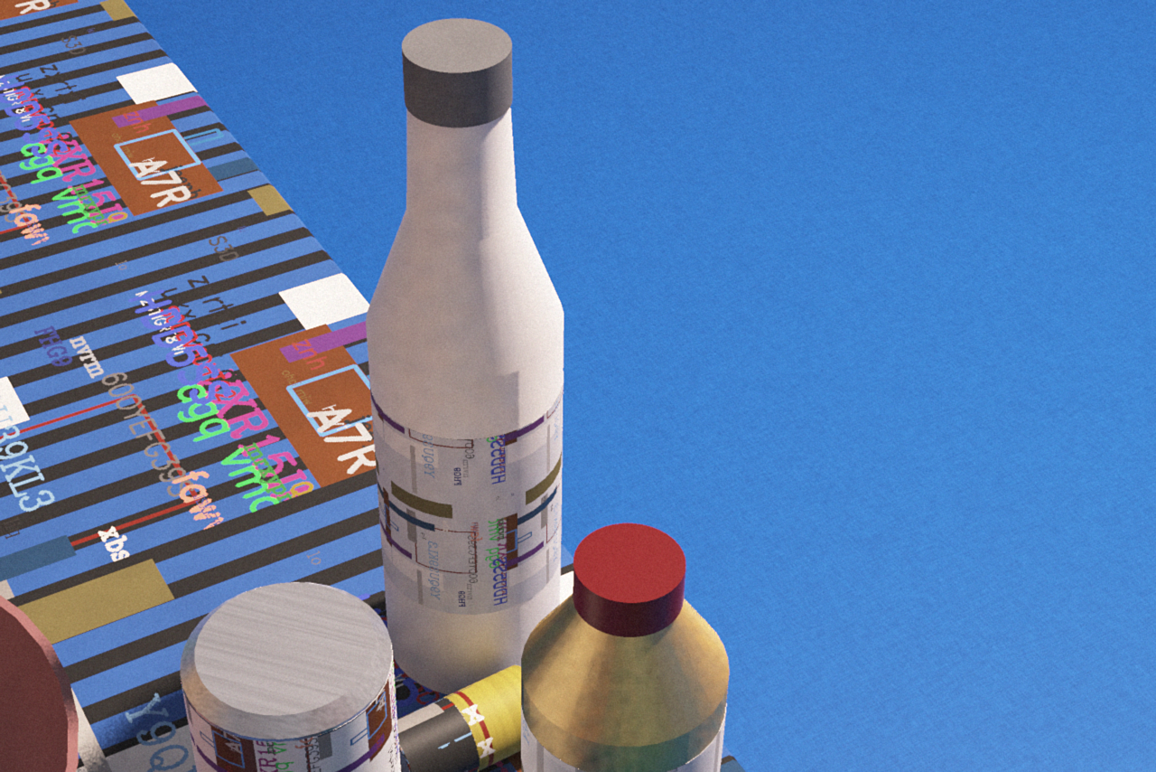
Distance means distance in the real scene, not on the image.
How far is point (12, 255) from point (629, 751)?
0.446 meters

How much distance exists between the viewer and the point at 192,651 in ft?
1.543

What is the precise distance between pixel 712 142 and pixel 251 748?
6.263ft

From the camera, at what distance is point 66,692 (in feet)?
1.841

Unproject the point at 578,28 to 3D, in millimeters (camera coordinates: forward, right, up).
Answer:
(2527, 1, 480)

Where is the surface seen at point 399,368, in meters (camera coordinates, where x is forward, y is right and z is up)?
(0.553, -0.052, 0.005)

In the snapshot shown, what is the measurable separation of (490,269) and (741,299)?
153.7cm

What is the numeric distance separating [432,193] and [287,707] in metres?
0.152

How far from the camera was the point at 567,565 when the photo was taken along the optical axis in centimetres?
68.4

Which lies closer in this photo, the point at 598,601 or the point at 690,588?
the point at 598,601

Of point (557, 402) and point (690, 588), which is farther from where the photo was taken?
point (690, 588)

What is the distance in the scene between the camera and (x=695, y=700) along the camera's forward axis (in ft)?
1.666

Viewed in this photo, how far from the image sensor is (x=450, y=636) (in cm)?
61.7

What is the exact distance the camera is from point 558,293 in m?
2.065

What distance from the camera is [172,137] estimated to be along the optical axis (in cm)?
90.5

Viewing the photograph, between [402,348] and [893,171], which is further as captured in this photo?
[893,171]

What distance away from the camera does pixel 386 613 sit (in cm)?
66.5

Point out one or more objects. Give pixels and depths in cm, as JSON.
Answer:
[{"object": "bottle", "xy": [624, 665], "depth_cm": 49.9}]
